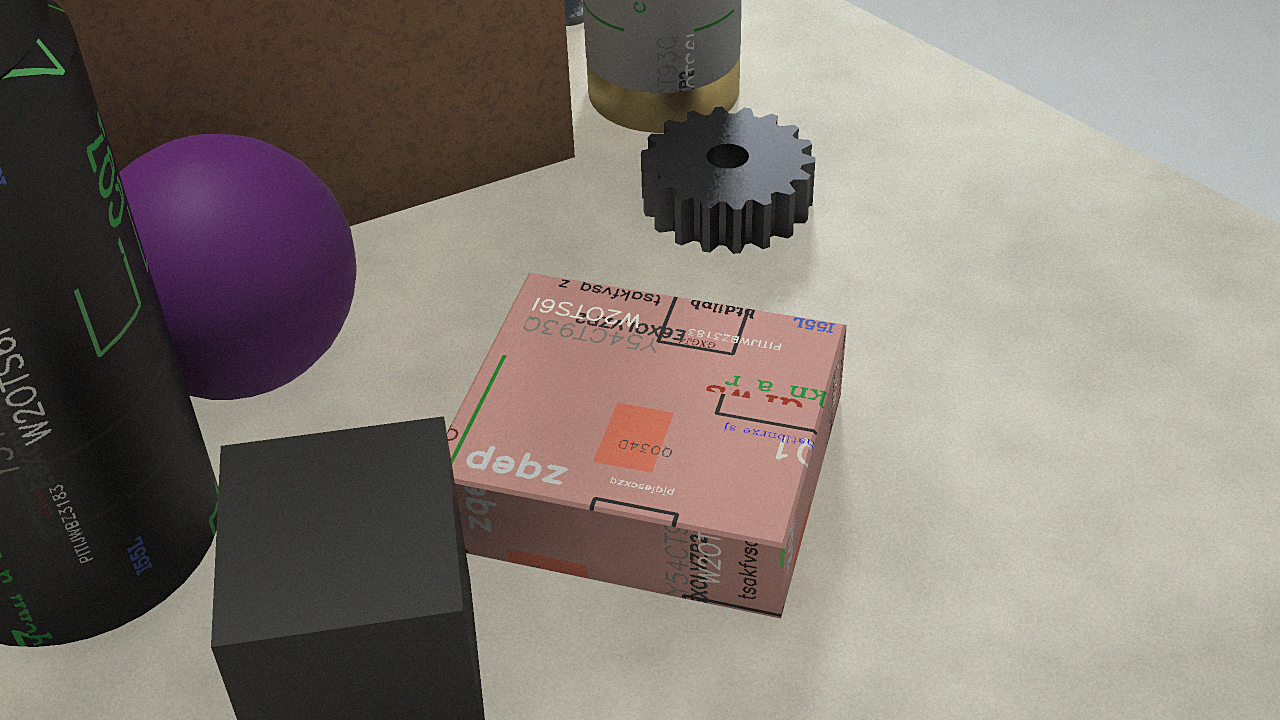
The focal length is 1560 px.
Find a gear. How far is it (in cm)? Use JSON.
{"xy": [727, 179], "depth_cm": 44.8}
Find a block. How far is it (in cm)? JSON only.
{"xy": [344, 578], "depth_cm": 29.6}
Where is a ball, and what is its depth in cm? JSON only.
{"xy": [241, 260], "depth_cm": 36.6}
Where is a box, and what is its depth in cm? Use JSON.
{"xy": [648, 441], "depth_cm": 35.9}
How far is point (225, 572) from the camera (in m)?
0.298
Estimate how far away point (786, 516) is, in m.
0.342
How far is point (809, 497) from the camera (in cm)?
37.0
